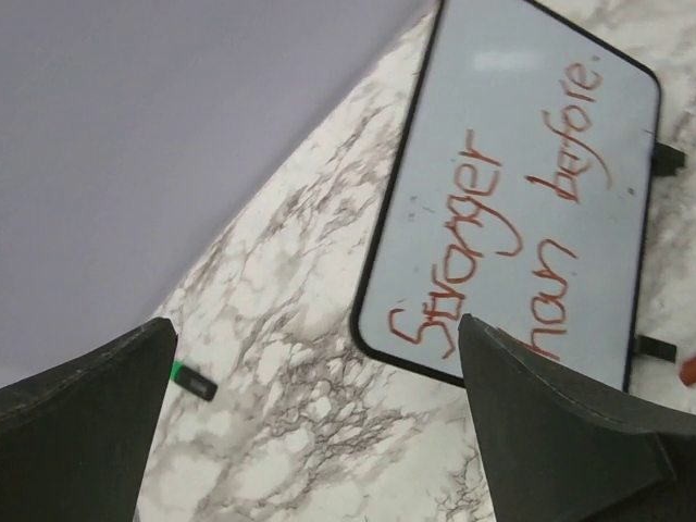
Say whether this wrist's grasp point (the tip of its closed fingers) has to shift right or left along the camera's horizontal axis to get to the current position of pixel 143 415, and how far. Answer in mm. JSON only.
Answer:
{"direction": "left", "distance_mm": 44}

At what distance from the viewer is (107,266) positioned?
2.204 ft

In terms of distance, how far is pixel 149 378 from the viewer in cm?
12.6

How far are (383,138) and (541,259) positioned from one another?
33.2 cm

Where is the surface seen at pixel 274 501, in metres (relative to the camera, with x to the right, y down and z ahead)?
(-0.075, 0.245, 0.473)

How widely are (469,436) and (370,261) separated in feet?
0.675

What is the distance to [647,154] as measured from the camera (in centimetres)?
37.7

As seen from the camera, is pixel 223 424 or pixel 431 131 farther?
pixel 223 424

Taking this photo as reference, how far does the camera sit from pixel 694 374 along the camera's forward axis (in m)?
0.271

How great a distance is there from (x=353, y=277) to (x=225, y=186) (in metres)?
0.276

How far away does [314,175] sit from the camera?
0.652 m

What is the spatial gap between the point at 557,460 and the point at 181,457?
1.920 feet

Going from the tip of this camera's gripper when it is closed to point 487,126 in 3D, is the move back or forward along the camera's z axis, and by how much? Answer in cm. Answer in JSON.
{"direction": "forward", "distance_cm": 18.0}

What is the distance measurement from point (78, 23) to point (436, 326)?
495 mm

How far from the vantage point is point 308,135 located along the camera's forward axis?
27.56 inches

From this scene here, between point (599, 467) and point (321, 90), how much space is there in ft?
2.213

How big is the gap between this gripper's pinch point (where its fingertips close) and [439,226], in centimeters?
17.3

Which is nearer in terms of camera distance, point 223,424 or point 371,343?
point 371,343

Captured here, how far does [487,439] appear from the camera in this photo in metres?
0.122

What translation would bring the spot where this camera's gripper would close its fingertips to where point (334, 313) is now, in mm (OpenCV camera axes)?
(-5, 39, 382)

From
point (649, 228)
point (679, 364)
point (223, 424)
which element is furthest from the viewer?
point (223, 424)

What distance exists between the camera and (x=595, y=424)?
0.072 m

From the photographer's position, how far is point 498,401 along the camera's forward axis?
113 millimetres

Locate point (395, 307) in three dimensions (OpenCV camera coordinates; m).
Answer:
(0.028, 0.027, 0.281)

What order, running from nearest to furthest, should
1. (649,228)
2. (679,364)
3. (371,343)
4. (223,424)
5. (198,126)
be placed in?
(371,343) → (679,364) → (649,228) → (223,424) → (198,126)

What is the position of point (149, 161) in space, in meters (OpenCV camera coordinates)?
(-0.263, -0.131, 0.617)
